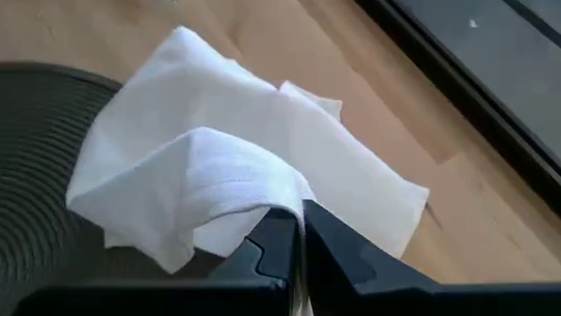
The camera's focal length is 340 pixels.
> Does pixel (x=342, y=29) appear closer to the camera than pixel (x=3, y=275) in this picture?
no
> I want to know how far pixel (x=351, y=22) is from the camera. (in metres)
about 0.352 m
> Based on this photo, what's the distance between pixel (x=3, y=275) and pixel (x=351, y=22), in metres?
about 0.366 m
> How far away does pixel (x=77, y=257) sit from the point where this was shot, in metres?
about 0.223 m
